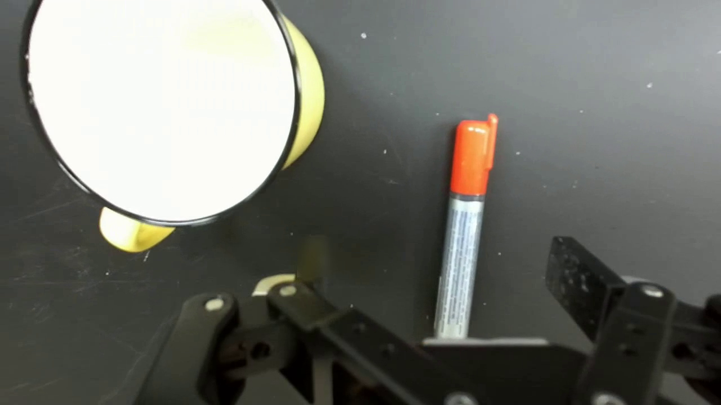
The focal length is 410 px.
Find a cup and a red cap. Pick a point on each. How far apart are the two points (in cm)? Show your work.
Cup: at (173, 83), depth ≈ 13.9 cm
Red cap: at (474, 151), depth ≈ 20.5 cm
Difference in the image plane ≈ 12.0 cm
Depth difference = 20.5 − 13.9 = 6.6 cm
Distance = √(difference in the image plane² + depth difference²) = √(12.0² + 6.6²) = 13.7 cm
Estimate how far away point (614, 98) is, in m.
0.211
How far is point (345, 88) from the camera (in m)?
0.219
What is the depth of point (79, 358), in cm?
27.4
